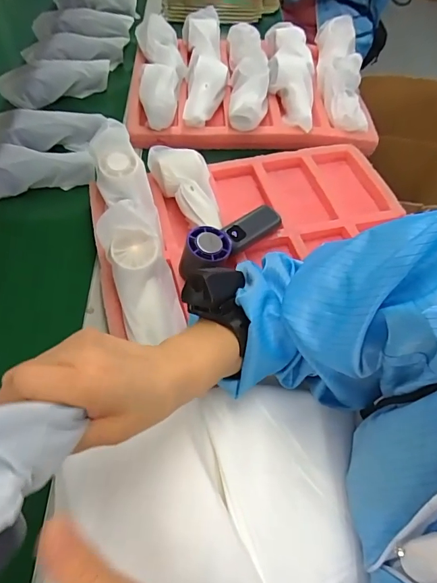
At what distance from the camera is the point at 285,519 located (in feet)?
1.119

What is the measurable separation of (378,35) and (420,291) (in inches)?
52.84

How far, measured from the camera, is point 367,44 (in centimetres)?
129.5

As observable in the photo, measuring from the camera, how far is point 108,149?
550 millimetres

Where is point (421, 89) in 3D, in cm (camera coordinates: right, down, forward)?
(59.0, -58.2, 126.0)

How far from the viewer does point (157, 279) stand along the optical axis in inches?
18.58

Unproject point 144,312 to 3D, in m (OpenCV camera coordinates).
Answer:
(-0.083, 0.026, 0.452)

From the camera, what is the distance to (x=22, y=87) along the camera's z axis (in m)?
0.707

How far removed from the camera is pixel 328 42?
33.33 inches

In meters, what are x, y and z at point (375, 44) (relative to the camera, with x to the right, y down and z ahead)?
(0.477, -0.745, 1.318)

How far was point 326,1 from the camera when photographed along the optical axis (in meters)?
1.181

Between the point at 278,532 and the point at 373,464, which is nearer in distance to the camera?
the point at 373,464

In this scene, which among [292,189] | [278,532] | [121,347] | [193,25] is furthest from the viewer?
[193,25]

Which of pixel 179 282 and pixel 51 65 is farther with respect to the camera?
pixel 51 65

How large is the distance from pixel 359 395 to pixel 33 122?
0.604 metres

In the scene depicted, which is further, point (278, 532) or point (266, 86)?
point (266, 86)

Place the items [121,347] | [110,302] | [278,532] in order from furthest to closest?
1. [110,302]
2. [278,532]
3. [121,347]

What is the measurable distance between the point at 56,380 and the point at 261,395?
0.225m

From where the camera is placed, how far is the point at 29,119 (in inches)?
25.01

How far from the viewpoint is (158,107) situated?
641 mm

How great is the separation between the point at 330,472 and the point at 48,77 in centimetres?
74.7

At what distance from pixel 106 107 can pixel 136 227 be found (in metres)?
0.480

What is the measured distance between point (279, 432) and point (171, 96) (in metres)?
0.521
